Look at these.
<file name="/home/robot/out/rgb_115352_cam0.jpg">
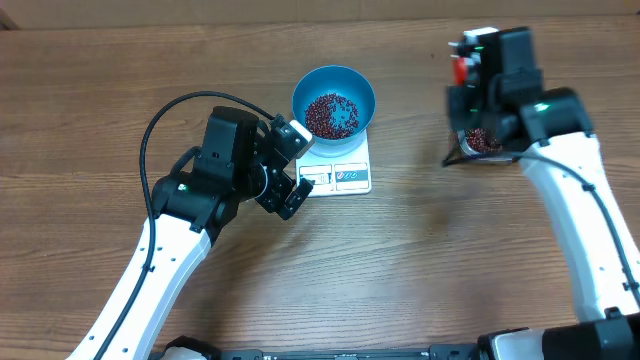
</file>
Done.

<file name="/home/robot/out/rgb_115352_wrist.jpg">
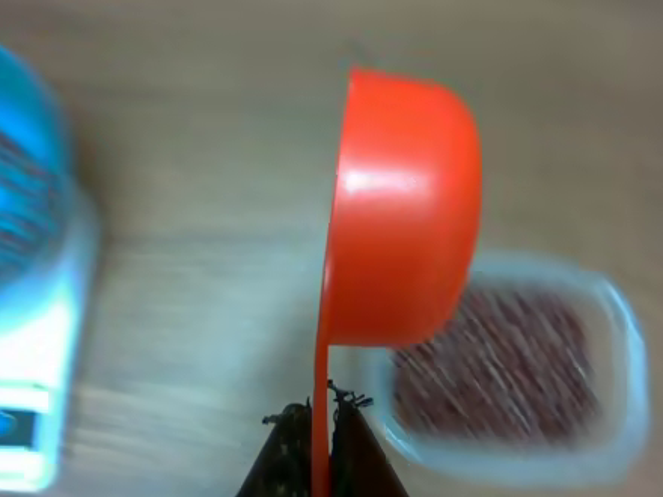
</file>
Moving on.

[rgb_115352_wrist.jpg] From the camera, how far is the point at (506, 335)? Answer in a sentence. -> I'd say 0.310 meters.
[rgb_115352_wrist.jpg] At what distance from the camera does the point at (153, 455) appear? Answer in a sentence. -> Its depth is about 0.309 meters.
